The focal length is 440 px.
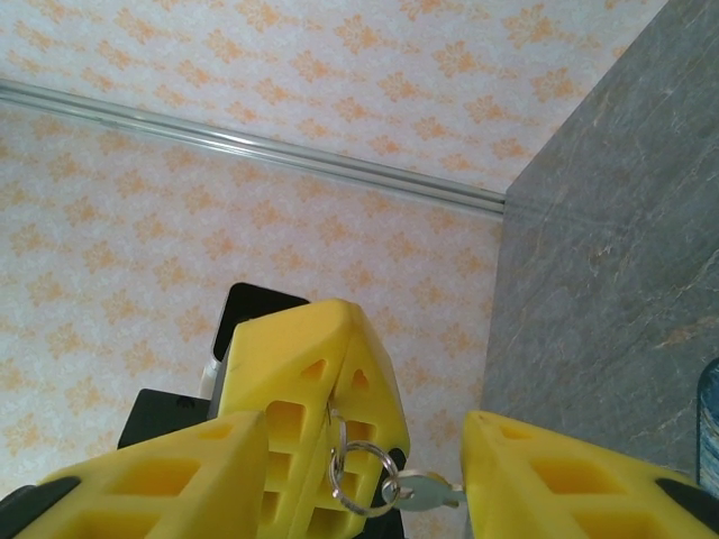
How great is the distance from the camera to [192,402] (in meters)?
0.165

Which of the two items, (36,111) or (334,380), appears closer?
(334,380)

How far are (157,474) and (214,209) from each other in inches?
29.45

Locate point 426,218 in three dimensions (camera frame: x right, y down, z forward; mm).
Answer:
(113, -86, 799)

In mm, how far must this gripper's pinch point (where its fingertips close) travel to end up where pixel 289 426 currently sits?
24

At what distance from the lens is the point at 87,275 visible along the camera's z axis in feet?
2.359

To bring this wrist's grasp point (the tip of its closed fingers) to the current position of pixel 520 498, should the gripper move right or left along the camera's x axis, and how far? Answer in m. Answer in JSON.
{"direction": "right", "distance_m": 0.021}

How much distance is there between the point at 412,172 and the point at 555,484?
29.46 inches

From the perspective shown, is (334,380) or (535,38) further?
(535,38)

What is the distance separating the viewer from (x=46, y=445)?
643mm

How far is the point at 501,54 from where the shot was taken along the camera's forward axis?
51.0 cm

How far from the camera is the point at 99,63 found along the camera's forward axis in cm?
68.7

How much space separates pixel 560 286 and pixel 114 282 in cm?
67.2

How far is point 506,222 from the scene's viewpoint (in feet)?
2.330

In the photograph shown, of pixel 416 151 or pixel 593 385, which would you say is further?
pixel 416 151

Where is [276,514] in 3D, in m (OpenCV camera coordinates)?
(-0.021, 0.061, 0.107)

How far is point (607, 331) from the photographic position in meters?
0.372

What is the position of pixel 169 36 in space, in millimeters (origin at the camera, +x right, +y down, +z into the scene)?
(-269, -317, 600)

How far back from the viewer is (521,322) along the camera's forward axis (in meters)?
0.556

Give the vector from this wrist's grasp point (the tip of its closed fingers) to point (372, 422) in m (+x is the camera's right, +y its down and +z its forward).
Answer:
(0.002, 0.005, 0.018)

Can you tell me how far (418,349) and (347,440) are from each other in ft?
2.060

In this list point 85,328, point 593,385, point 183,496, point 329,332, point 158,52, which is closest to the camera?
point 183,496

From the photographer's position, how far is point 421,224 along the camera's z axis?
2.607 feet

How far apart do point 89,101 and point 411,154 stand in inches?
23.15

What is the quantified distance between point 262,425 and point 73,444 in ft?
2.396

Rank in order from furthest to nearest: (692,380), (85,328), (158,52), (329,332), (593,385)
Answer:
(85,328) > (158,52) > (593,385) > (692,380) > (329,332)

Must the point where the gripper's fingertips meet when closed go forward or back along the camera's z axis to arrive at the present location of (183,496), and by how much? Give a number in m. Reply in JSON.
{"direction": "back", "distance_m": 0.033}
